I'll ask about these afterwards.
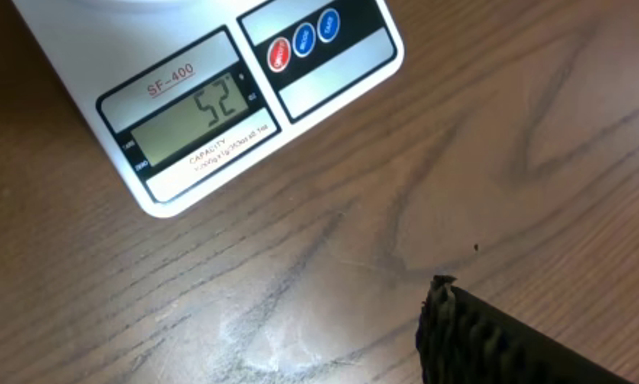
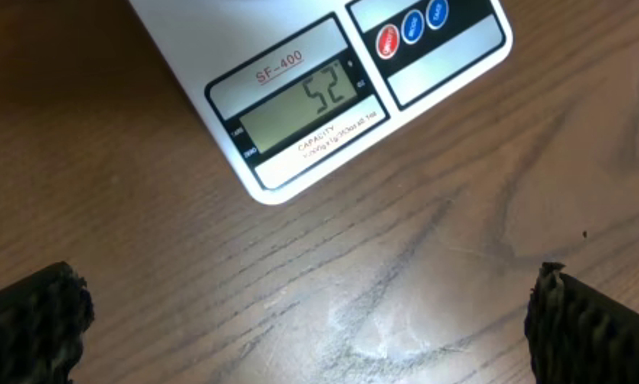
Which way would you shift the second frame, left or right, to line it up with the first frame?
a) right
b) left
b)
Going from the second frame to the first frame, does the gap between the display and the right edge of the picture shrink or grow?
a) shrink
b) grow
b)
